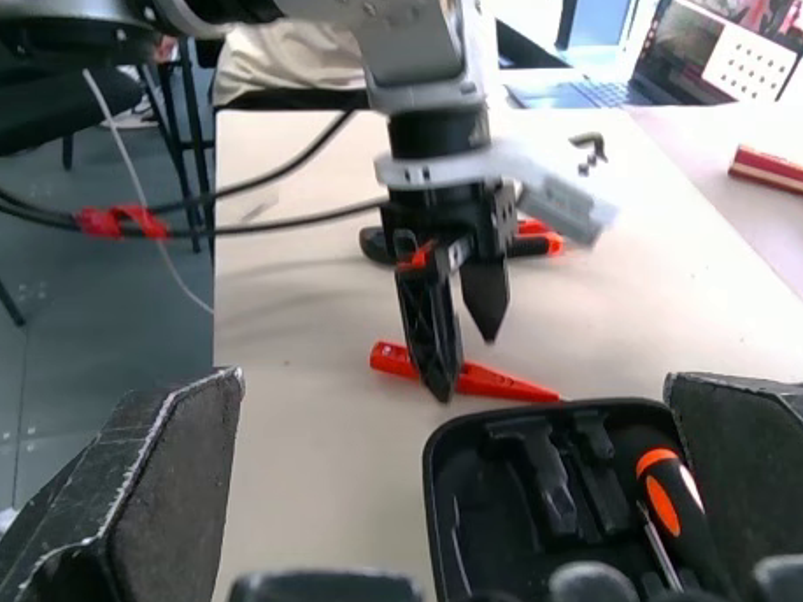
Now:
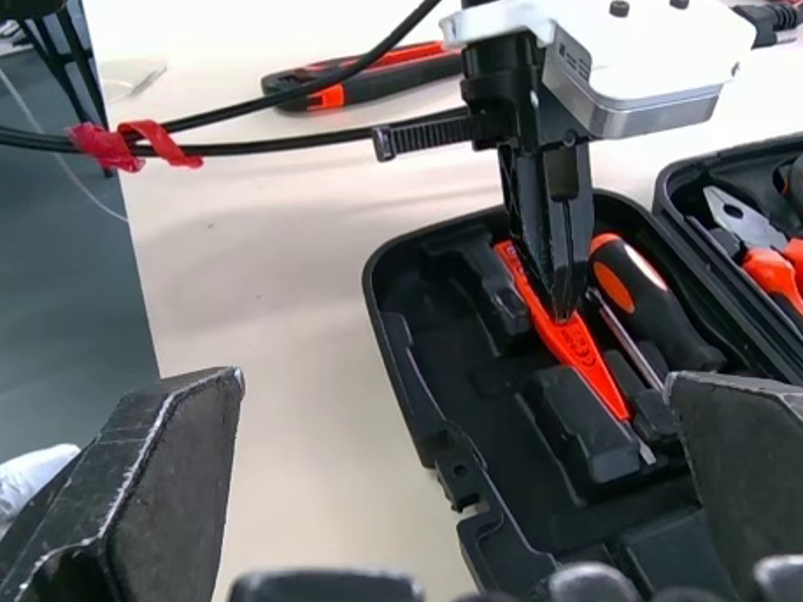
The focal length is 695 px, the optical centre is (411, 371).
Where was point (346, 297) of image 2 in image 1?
[403, 458]
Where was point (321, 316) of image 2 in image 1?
[376, 473]
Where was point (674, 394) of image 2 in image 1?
on the gripper
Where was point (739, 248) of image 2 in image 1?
hidden
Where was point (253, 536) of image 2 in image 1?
out of view
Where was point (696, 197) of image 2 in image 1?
hidden
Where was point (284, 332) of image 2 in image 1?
[339, 482]
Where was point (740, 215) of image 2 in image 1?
hidden
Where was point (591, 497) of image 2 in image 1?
out of view
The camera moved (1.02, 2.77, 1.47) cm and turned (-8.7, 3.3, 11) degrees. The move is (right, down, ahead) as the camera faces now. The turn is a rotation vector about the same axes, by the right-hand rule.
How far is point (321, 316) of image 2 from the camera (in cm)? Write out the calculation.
Same point in image 1: (376, 473)
Lens distortion: small
With the camera's turn undone = (376, 473) rotated by (8.7, -3.3, -11) degrees = (346, 376)
Disparity in y = 376 - 316 = 60 px
Pixels from centre = 376 - 371 = 5 px
Depth = (focal length · move down - pixels from centre · move ahead) / disparity = (695 · 2.77 - 5 · 1.47) / 60 = (1925.15 - 7.35) / 60 = 1917.8 / 60 = 32.0 cm
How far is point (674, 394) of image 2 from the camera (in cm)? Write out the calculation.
Same point in image 1: it moves with the camera, so can't triangulate
Depth by eye ≈ 10.2 cm
